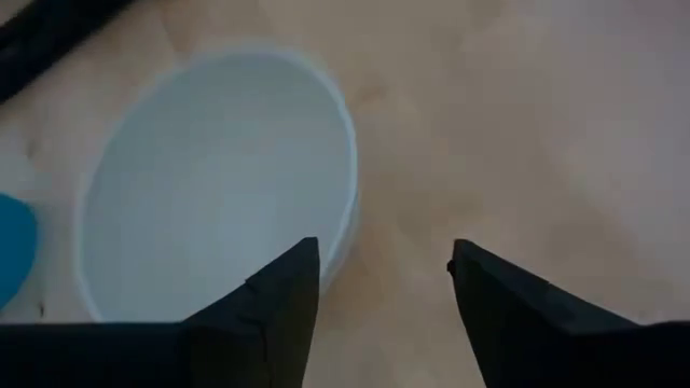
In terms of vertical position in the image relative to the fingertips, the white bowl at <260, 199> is further up.
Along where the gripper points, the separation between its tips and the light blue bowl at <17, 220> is 164mm.
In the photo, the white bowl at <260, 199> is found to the left of the gripper.
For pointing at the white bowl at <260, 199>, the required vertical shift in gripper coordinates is down.
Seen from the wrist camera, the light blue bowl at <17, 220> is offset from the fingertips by 282mm left.
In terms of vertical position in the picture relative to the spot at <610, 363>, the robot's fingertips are further up.
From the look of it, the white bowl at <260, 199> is 220mm from the camera.
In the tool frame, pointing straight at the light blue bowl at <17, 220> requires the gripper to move down.
